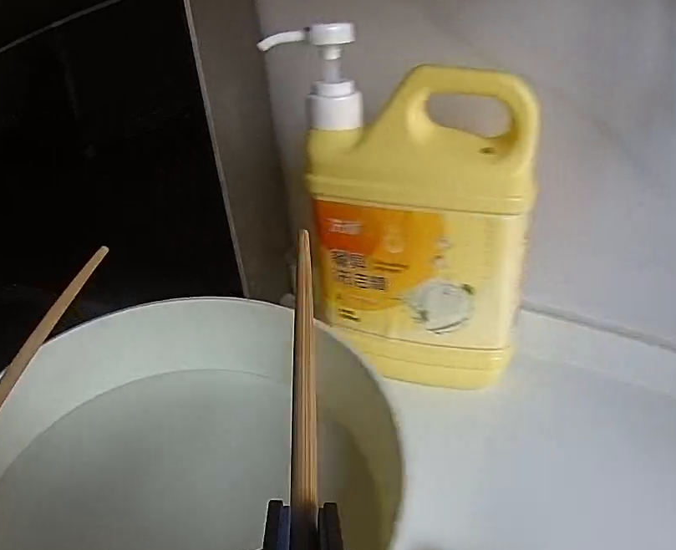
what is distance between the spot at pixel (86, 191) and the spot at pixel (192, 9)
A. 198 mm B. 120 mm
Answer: A
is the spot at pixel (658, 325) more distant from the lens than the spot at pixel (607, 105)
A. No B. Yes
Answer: B
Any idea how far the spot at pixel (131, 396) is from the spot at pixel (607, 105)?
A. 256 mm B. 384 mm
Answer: B
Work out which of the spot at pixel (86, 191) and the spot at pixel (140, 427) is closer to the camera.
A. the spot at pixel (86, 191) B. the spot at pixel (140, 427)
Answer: B
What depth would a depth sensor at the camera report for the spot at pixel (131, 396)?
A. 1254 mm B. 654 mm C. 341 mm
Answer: C
